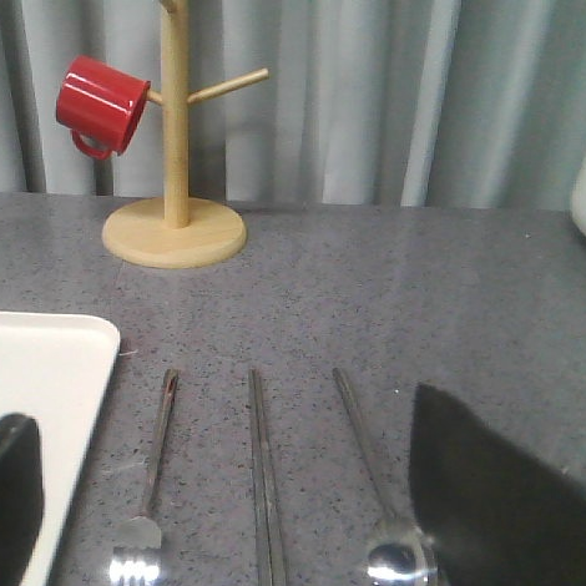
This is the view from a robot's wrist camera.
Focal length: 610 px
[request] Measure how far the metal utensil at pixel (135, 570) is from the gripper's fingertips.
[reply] 226 millimetres
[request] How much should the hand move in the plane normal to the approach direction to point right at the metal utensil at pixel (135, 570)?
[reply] left 45 millimetres; down 171 millimetres
